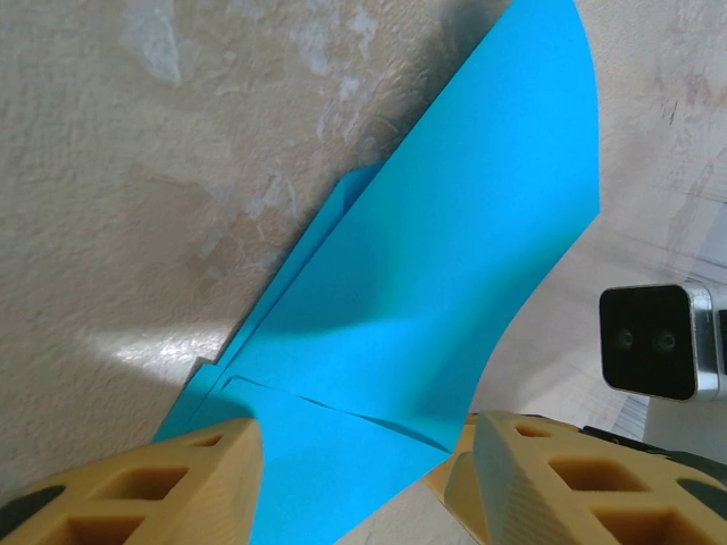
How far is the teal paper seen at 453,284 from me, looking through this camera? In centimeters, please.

12.0 cm

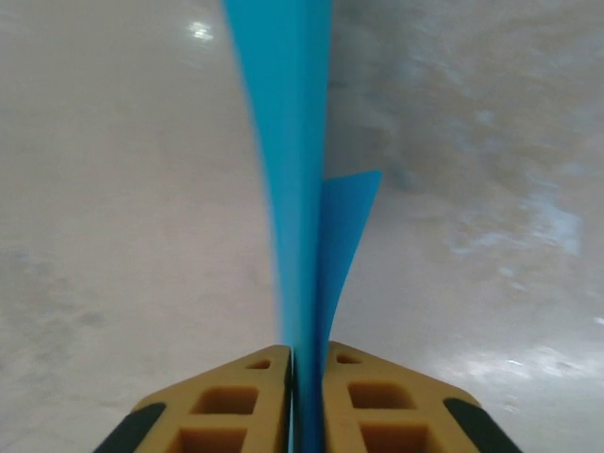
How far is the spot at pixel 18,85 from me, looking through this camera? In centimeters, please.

23.1 cm

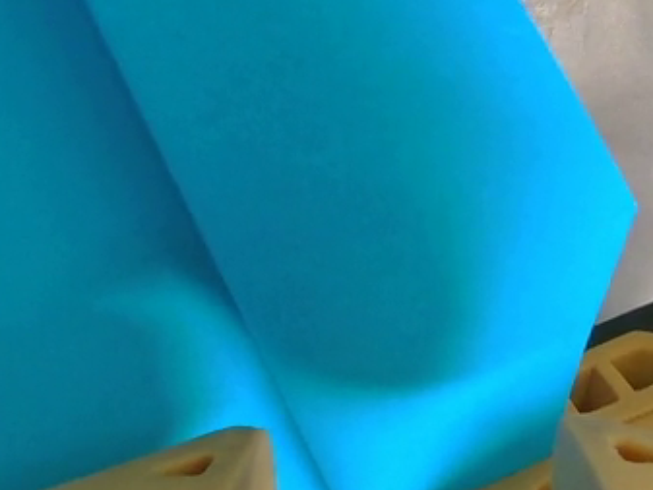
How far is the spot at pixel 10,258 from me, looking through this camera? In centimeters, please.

8.2 cm

